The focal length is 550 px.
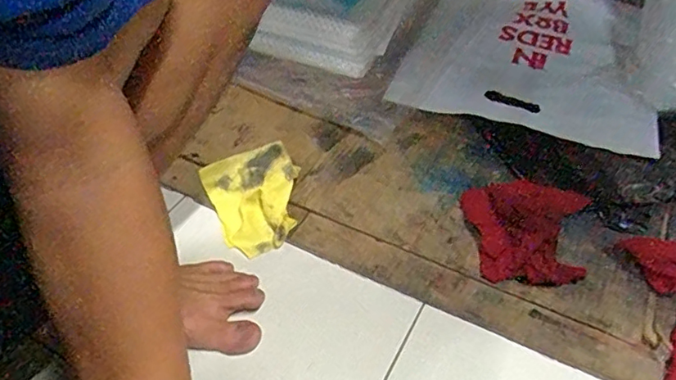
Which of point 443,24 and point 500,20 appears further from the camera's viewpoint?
point 443,24

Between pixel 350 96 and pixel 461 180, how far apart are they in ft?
0.662

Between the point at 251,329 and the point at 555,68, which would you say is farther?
the point at 555,68

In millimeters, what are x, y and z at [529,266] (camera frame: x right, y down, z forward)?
(195, 78, 556)

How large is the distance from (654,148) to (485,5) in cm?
39.0

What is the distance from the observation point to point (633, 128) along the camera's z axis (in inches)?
28.22

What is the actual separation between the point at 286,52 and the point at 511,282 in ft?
1.487

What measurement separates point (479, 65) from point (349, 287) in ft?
1.812

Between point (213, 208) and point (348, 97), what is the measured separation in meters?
0.250

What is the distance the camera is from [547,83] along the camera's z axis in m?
0.821

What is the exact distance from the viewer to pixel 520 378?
487 millimetres

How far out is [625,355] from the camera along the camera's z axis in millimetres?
501

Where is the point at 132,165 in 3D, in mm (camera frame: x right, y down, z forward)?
(-116, -14, 310)

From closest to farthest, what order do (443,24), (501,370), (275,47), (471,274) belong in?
(501,370)
(471,274)
(275,47)
(443,24)

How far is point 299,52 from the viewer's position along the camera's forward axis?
0.793 m

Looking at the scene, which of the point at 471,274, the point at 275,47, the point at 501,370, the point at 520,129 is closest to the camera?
the point at 501,370

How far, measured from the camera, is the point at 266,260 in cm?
57.5

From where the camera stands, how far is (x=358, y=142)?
27.20 inches

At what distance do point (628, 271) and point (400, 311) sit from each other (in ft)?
0.762

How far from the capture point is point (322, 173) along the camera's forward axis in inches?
25.94

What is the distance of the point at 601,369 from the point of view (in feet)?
1.627

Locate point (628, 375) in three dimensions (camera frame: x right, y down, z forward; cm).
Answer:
(25.9, 16.6, 48.8)
